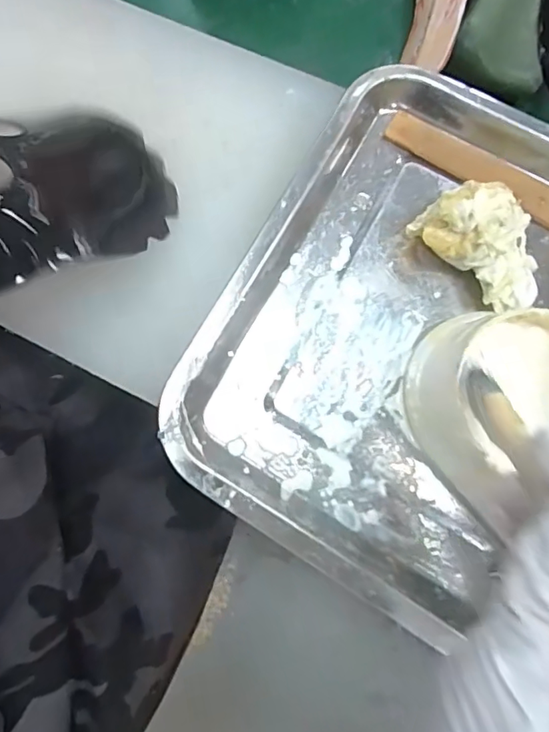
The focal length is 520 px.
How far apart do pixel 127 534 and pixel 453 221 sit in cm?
31.5

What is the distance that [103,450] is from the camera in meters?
0.432

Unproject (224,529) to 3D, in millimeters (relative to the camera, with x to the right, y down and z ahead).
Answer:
(-44, 119, 444)

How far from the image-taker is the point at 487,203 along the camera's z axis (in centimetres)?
29.1

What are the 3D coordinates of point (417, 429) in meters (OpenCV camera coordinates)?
(0.073, 0.028, 0.302)

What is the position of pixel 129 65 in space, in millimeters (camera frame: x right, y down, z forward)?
(-104, -216, 326)

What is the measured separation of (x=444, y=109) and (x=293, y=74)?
4.05 inches

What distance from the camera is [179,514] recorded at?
1.395 feet

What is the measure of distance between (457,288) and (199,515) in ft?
0.839

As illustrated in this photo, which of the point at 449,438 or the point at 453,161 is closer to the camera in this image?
the point at 449,438

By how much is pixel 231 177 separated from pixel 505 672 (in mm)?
271

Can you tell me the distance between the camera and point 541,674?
0.538ft

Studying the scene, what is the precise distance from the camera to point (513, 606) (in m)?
0.170

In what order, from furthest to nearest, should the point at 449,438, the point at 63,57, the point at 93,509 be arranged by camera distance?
the point at 93,509 → the point at 63,57 → the point at 449,438

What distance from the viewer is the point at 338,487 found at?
310 millimetres

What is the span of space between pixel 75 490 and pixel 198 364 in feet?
0.618

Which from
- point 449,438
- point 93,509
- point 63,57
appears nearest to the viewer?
point 449,438

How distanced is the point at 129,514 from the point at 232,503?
6.24 inches

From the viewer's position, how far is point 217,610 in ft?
3.437

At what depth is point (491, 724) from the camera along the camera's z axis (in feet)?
0.555

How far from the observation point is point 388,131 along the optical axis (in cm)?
32.7

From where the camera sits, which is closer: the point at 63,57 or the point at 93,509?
the point at 63,57
